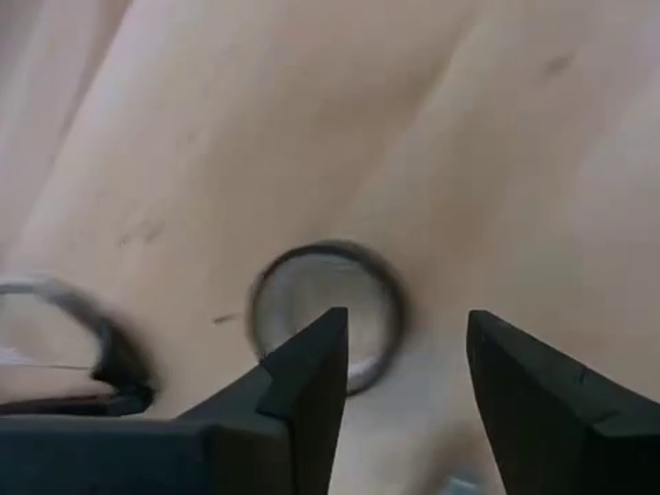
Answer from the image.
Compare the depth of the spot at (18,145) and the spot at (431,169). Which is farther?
spot at (18,145)

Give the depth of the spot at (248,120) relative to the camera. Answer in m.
0.124

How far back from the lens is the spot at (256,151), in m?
0.125

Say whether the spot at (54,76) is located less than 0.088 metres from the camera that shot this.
nope

